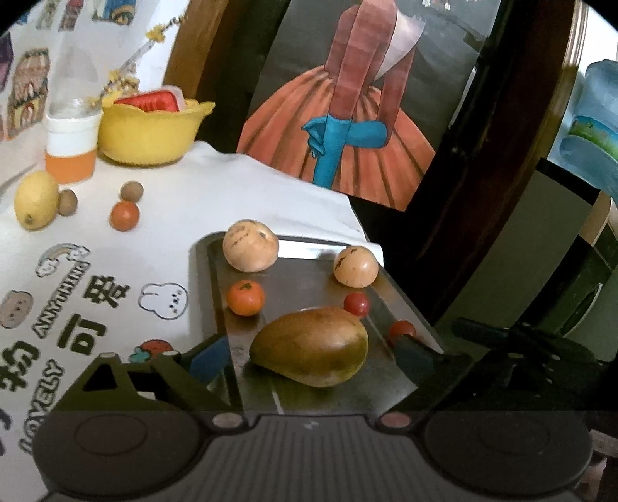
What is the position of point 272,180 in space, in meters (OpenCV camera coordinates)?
(-0.069, -0.156, 0.490)

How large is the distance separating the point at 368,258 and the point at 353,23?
2.330 ft

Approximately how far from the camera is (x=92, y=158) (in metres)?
0.281

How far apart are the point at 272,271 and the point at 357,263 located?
0.278 feet

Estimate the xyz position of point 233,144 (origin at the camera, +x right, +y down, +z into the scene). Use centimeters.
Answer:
(-21.9, -34.9, 73.7)

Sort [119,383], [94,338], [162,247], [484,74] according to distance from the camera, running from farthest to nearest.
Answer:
[484,74], [162,247], [94,338], [119,383]

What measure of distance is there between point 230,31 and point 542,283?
0.943 metres

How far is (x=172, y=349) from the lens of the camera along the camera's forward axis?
0.563 ft

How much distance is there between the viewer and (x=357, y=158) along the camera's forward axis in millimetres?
819

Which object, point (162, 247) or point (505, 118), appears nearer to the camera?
point (162, 247)

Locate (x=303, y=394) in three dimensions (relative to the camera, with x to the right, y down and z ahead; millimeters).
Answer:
(-5, 84, 179)

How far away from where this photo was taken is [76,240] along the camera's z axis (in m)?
0.206

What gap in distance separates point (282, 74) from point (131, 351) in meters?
0.745

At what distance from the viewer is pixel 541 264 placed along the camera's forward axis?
0.534 meters

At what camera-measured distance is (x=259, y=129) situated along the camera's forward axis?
72.3 centimetres

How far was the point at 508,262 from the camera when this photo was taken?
2.096ft

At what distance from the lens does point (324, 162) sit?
814 millimetres

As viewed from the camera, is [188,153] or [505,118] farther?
[505,118]

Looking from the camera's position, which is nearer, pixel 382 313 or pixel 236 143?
pixel 382 313

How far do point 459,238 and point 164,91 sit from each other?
0.895m

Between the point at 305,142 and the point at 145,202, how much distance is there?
0.579 m

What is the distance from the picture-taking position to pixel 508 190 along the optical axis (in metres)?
0.665

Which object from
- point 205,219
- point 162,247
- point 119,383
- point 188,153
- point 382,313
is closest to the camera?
point 119,383
